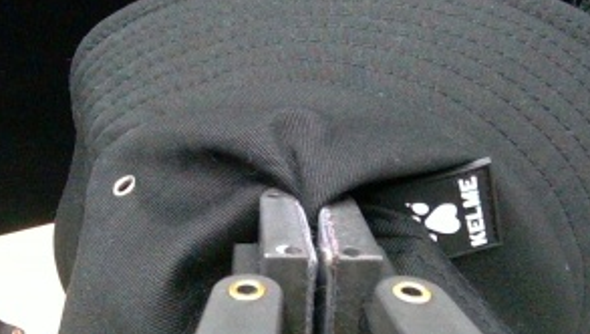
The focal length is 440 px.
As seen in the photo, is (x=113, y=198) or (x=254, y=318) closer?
(x=254, y=318)

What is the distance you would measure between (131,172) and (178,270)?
4.0cm

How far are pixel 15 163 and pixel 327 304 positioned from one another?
1224mm

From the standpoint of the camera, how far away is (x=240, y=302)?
6.6 centimetres

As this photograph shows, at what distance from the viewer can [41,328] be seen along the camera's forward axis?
40.8 centimetres

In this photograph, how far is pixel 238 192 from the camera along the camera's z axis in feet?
0.329

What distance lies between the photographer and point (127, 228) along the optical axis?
104mm

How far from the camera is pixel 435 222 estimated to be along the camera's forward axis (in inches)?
4.35

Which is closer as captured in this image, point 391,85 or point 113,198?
point 113,198

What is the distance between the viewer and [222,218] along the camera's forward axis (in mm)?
94

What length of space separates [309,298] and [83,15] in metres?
1.132

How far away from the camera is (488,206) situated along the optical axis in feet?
0.366

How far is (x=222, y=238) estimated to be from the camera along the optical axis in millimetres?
93

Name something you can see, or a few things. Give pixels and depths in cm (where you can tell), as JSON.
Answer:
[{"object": "metal eyelet", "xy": [125, 186], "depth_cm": 11.5}, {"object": "stitched brim", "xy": [395, 57]}]

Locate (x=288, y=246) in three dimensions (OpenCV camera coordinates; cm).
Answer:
(-0.1, 1.4, 7.9)

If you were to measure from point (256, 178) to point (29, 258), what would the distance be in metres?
0.499

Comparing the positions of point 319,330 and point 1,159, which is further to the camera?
point 1,159

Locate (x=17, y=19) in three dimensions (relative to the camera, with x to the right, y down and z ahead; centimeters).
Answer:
(-61.9, -33.1, 93.6)
